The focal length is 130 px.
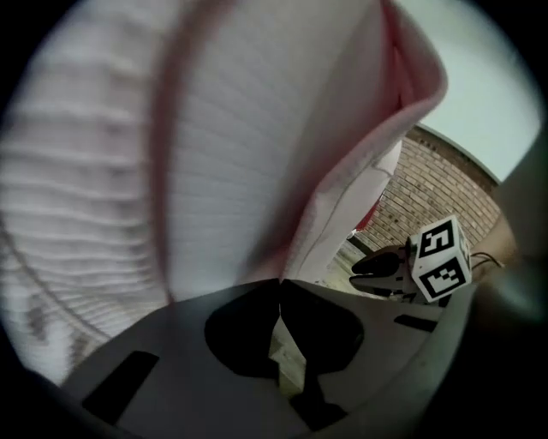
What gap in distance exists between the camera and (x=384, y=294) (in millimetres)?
153

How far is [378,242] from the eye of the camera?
1150 millimetres

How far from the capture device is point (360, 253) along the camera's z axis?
1.26m

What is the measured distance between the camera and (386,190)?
1034 millimetres

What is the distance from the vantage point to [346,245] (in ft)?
4.23

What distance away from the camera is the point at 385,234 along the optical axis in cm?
109.2

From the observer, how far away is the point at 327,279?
2.720 feet

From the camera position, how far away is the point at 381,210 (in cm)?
110.7
